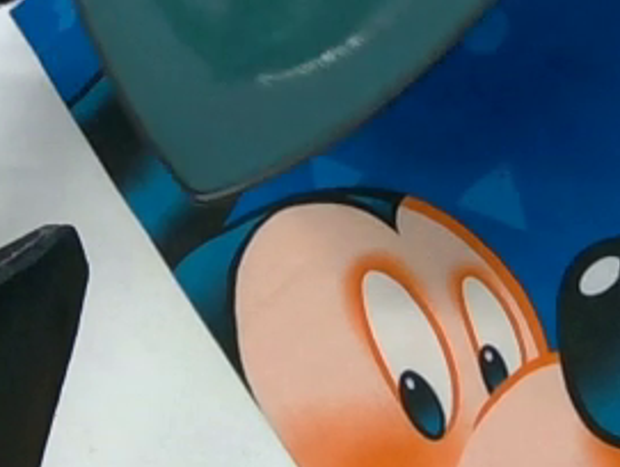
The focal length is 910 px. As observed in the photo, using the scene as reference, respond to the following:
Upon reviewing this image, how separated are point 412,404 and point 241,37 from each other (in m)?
0.189

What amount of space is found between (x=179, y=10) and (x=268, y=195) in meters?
0.147

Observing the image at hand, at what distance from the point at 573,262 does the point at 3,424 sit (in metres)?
0.321

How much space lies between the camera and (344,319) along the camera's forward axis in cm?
45.0

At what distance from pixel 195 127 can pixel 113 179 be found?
0.660 ft

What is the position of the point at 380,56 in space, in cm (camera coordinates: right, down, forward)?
(2.5, -6.3, 31.3)

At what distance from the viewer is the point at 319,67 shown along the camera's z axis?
1.068 ft

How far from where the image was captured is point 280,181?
483 millimetres

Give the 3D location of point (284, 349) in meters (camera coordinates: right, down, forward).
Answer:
(-0.012, 0.056, 0.463)

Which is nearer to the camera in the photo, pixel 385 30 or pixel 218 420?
pixel 385 30

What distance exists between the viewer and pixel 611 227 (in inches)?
15.63

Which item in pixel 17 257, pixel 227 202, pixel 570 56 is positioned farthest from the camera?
pixel 227 202

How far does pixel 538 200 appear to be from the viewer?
0.414m

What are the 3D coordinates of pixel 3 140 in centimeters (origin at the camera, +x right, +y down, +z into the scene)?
(-19.8, -6.1, 58.8)

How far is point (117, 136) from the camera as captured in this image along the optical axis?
543 mm

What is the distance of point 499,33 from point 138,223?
0.229 m

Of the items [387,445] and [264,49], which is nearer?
[264,49]

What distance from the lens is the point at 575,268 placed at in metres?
0.401

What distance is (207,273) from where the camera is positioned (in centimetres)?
49.3

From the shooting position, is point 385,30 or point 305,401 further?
point 305,401

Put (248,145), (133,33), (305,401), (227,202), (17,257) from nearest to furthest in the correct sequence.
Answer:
(17,257) < (248,145) < (133,33) < (305,401) < (227,202)

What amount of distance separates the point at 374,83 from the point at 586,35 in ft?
0.522

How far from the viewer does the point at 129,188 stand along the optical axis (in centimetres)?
53.1
